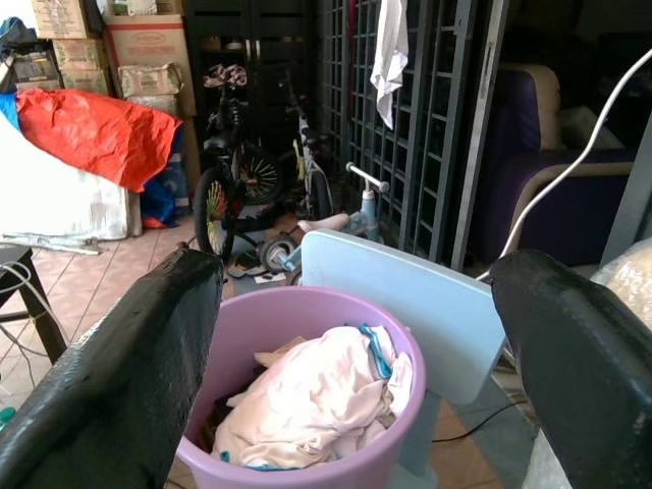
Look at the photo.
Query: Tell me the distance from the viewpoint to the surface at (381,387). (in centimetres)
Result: The surface at (381,387) has a depth from the camera of 51.6 centimetres.
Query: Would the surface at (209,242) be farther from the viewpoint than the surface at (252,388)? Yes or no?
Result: Yes
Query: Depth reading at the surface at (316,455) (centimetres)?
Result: The surface at (316,455) sits 43.6 centimetres from the camera.
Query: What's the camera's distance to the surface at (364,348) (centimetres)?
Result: In this image, the depth of the surface at (364,348) is roughly 55.3 centimetres.
